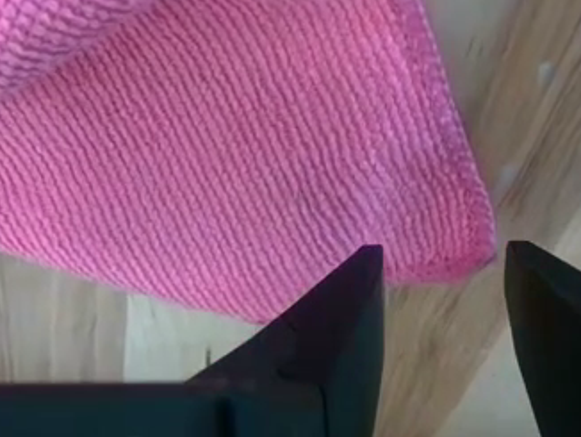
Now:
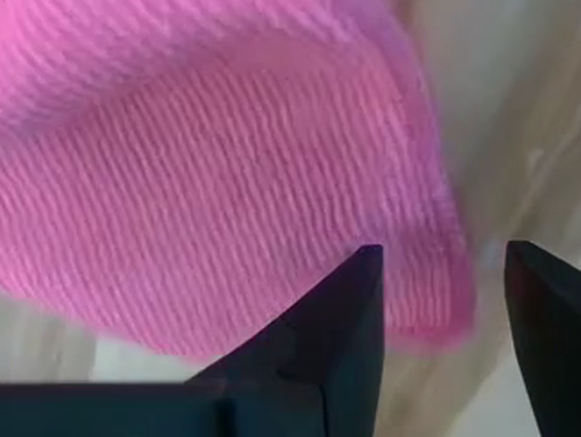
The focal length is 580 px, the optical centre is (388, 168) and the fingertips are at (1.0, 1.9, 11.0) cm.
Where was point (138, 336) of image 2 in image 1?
[164, 291]
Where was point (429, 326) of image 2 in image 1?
[449, 258]
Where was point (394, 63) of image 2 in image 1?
out of view
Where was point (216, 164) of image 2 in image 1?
[216, 104]
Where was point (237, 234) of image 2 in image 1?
[246, 176]
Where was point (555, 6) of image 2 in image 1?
out of view
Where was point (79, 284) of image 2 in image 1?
[101, 243]
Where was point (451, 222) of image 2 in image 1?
[462, 148]
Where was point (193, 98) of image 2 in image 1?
[183, 34]
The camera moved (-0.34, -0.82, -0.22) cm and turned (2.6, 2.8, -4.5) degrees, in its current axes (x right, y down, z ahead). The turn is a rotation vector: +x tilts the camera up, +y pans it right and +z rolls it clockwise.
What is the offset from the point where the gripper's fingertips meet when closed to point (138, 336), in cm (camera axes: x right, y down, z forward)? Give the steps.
Match in image 1: (164, 291)
Lens distortion: small
Corrected for the turn = (164, 291) rotated by (-2.6, -2.8, 4.5) degrees = (118, 302)
Disparity in y = 302 - 336 = -34 px
Pixels from centre = 302 - 168 = 134 px
Depth = (focal length * move down - pixels from centre * move ahead) / disparity = (580 * (-0.82) - 134 * (-0.22)) / (-34) = (-475.6 - (-29.48)) / (-34) = -446.12 / (-34) = 13.1 cm
Right of the camera = (x - centre x) * depth / focal length = (138 - 388) * 13.1 / 580 = -5.6 cm
Down from the camera = (y - centre y) * depth / focal length = (336 - 168) * 13.1 / 580 = 3.8 cm
Offset = (right, down, depth) - fingertips = (-5.6, 3.8, 13.1) - (1.0, 1.9, 11.0) = (-6.6, 1.9, 2.1) cm
Between the fingers? no
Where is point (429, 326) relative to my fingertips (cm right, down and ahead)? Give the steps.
Match in image 1: (449, 258)
Lens distortion: small
Corrected for the turn = (449, 258) rotated by (-2.6, -2.8, 4.5) degrees = (413, 288)
Disparity in y = 288 - 326 = -38 px
Pixels from centre = 288 - 168 = 120 px
Depth = (focal length * move down - pixels from centre * move ahead) / disparity = (580 * (-0.82) - 120 * (-0.22)) / (-38) = (-475.6 - (-26.4)) / (-38) = -449.2 / (-38) = 11.8 cm
Right of the camera = (x - centre x) * depth / focal length = (429 - 388) * 11.8 / 580 = 0.8 cm
Down from the camera = (y - centre y) * depth / focal length = (326 - 168) * 11.8 / 580 = 3.2 cm
Offset = (right, down, depth) - fingertips = (0.8, 3.2, 11.8) - (1.0, 1.9, 11.0) = (-0.2, 1.3, 0.8) cm
Between the fingers? maybe
